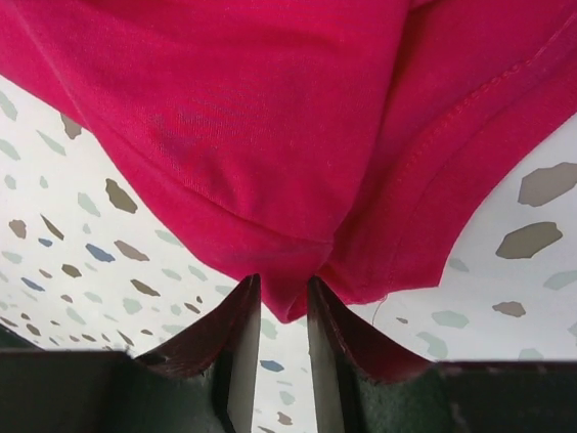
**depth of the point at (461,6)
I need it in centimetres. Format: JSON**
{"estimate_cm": 9.1}

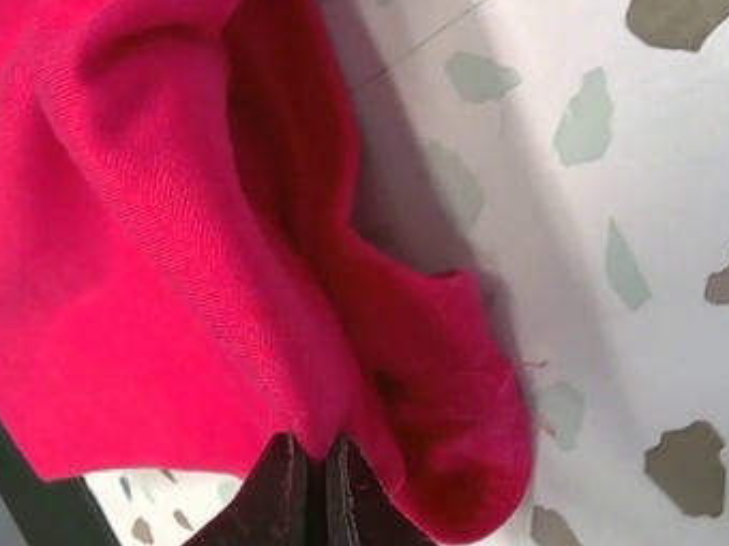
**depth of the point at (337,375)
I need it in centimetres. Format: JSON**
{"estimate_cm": 14.0}

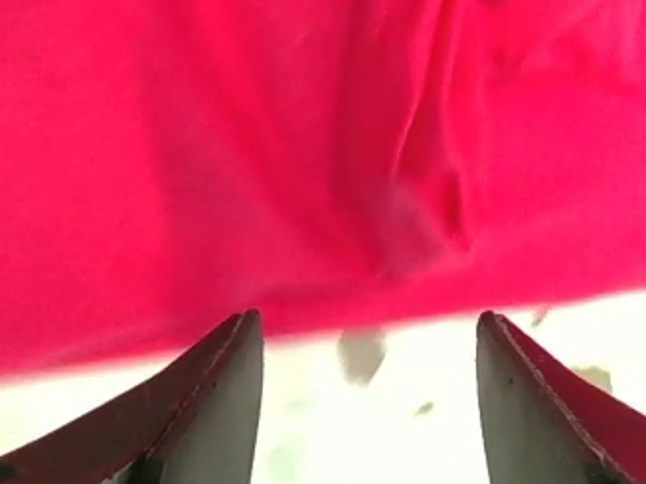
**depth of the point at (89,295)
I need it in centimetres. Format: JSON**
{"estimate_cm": 17.2}

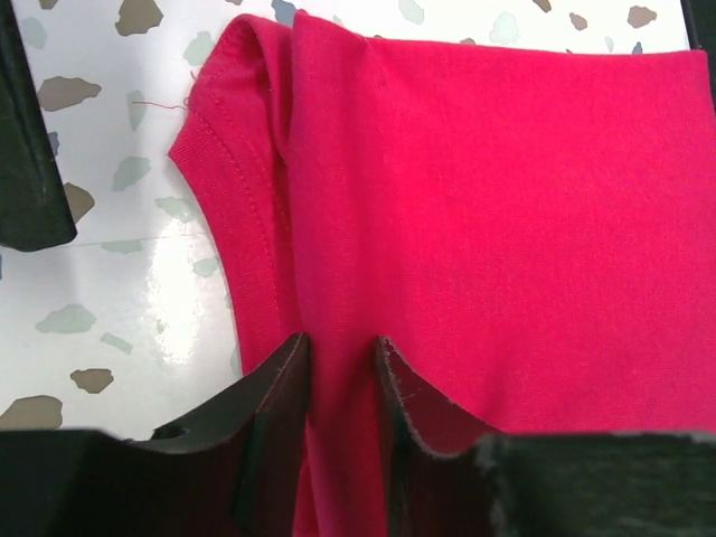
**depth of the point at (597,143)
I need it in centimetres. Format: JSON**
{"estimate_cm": 17.6}

